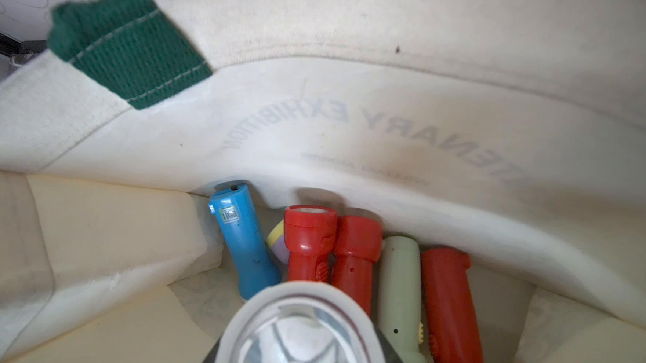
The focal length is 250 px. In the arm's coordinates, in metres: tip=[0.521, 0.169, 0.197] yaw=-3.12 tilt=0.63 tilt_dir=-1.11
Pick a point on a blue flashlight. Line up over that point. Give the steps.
Blue flashlight: pixel (232, 207)
Going straight down, the gripper lands at: (301, 342)
Gap right in the image ~ -0.097 m
Gap up in the image ~ 0.059 m
Image right, in the arm's axes = (cos(yaw), sin(yaw)) = (cos(-3.12), sin(-3.12)) = (-1.000, -0.022)
Image up, in the arm's axes = (-sin(yaw), cos(yaw)) = (0.022, -1.000)
Move = gap right * image right + gap up * image up = -0.097 * (-1.000, -0.022) + 0.059 * (0.022, -1.000) = (0.098, -0.057) m
Target = tip + move = (0.521, 0.169) + (0.098, -0.057) = (0.619, 0.112) m
Length of the move = sqrt(0.098**2 + (-0.057)**2) = 0.113 m
Lined up before the move (within 0.02 m)? 0.113 >= 0.02, so no
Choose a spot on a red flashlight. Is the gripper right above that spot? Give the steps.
Red flashlight: pixel (310, 221)
Going straight down, the gripper lands at: (301, 342)
Gap right in the image ~ -0.023 m, ignoring height (the point only appears right of the landing spot because of the viewpoint)
Gap up in the image ~ 0.047 m
Image right, in the arm's axes = (cos(yaw), sin(yaw)) = (cos(-3.12), sin(-3.12)) = (-1.000, -0.022)
Image up, in the arm's axes = (-sin(yaw), cos(yaw)) = (0.022, -1.000)
Move = gap right * image right + gap up * image up = -0.023 * (-1.000, -0.022) + 0.047 * (0.022, -1.000) = (0.024, -0.046) m
Target = tip + move = (0.521, 0.169) + (0.024, -0.046) = (0.545, 0.123) m
Length of the move = sqrt(0.024**2 + (-0.046)**2) = 0.052 m
Lined up (within 0.02 m)? 0.052 >= 0.02, so no
